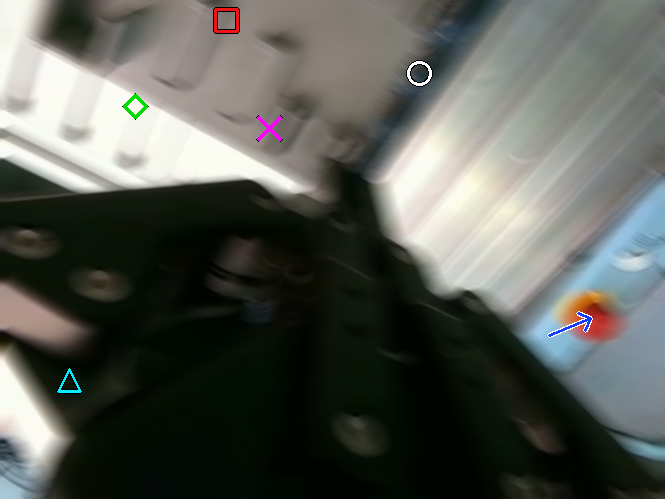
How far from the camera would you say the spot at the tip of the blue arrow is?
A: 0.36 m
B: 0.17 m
A
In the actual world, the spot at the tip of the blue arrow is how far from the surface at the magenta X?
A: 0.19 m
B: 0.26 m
B
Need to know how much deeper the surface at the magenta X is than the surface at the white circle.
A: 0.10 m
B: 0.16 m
B
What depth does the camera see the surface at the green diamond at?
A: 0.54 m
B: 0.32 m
B
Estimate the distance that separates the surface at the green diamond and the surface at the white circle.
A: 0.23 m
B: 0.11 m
A
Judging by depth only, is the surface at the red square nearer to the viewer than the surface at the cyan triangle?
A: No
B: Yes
A
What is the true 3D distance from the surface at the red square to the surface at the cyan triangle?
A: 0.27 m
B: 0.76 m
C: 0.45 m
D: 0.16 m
A
